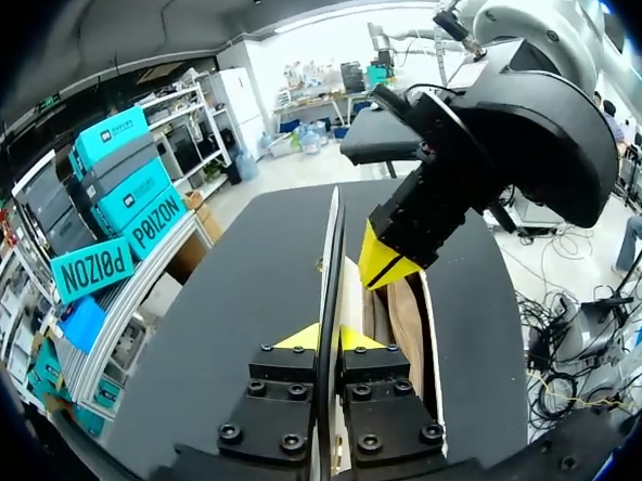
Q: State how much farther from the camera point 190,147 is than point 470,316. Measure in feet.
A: 8.0 ft
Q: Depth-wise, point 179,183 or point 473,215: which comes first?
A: point 473,215
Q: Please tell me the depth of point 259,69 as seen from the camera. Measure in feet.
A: 12.2 ft
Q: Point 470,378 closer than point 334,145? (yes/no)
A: yes
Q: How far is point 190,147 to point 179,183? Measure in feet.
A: 1.9 ft
